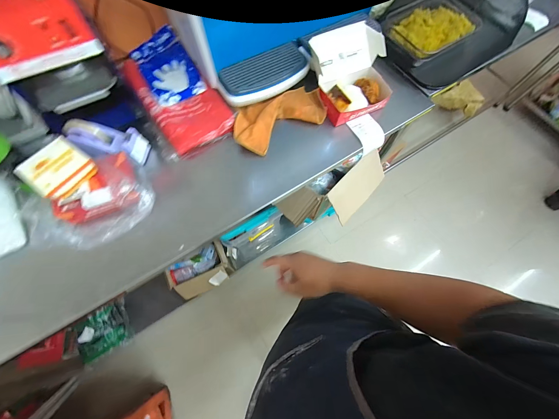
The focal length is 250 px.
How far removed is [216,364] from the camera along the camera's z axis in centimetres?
124.7

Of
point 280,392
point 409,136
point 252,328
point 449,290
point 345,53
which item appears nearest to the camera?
point 280,392

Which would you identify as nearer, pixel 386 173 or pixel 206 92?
pixel 206 92

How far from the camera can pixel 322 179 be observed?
0.934 m

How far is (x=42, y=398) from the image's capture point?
1005 millimetres

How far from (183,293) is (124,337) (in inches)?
13.28

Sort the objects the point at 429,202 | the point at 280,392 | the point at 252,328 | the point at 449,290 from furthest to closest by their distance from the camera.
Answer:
the point at 429,202 > the point at 252,328 > the point at 449,290 > the point at 280,392

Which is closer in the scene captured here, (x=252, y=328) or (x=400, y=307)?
(x=400, y=307)

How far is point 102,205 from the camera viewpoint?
57.0 centimetres

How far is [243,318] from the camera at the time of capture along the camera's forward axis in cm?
128.7

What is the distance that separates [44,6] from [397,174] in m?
1.677

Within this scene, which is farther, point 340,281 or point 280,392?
point 340,281

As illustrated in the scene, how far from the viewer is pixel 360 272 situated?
1.343 feet

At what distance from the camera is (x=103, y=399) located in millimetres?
1048

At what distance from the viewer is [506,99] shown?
197.8 centimetres

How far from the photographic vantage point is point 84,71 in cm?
60.0

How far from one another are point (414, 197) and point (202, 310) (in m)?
1.459

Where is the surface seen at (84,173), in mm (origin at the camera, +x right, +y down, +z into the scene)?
(-429, -80, 542)

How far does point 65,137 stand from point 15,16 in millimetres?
233

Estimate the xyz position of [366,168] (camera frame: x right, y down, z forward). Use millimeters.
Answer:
(328, -155, 930)

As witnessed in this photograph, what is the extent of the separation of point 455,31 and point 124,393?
1.905m

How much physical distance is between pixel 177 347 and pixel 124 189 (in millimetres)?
1002

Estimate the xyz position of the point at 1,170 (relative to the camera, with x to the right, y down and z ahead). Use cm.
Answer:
(-58.5, -8.3, 51.9)
